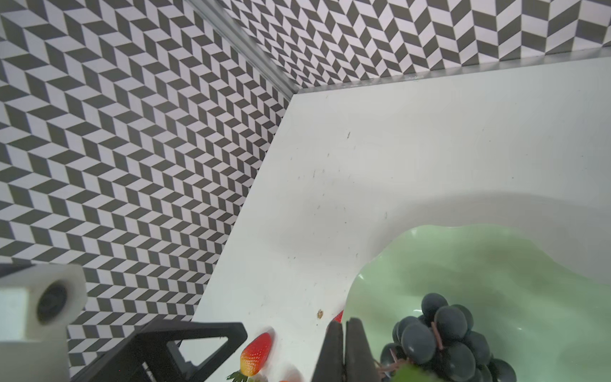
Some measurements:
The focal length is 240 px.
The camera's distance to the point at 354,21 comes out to 37 cm.
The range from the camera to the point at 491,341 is 20 cm.
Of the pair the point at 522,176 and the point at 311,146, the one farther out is the point at 311,146.
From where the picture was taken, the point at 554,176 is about 23 cm away.
